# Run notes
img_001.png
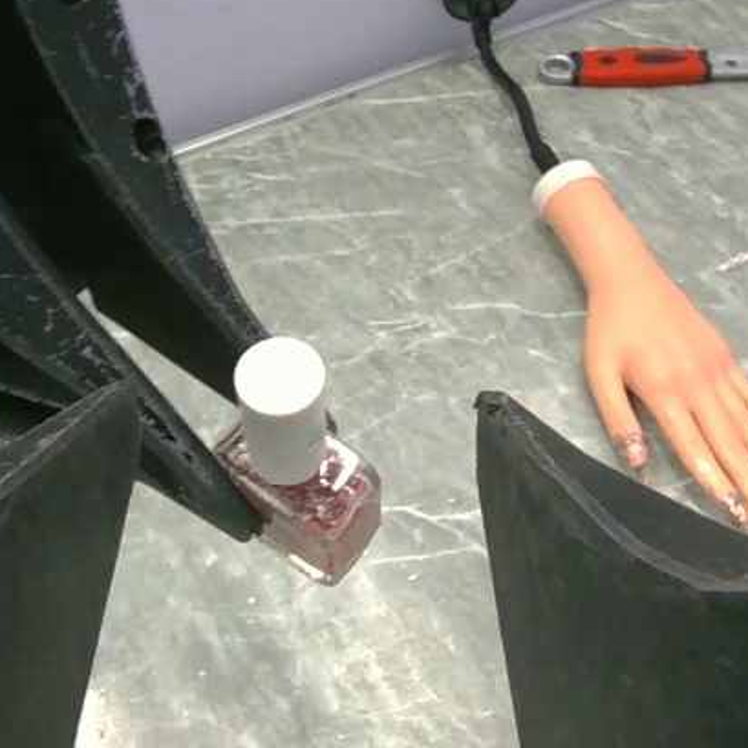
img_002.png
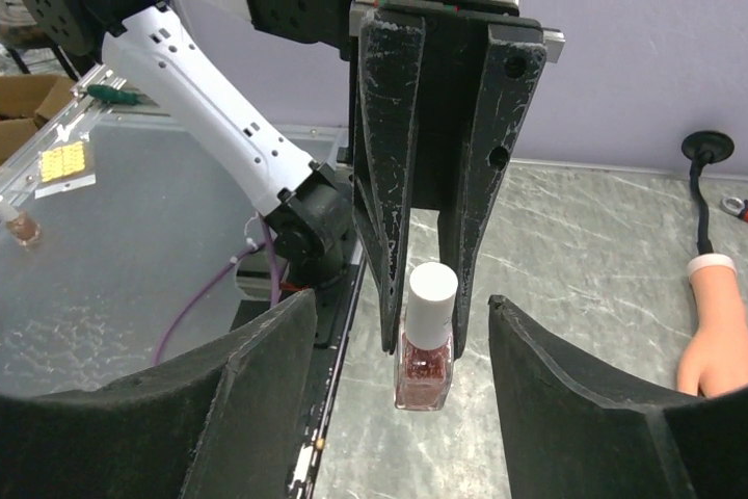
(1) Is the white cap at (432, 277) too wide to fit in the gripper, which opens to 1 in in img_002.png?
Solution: Nope.
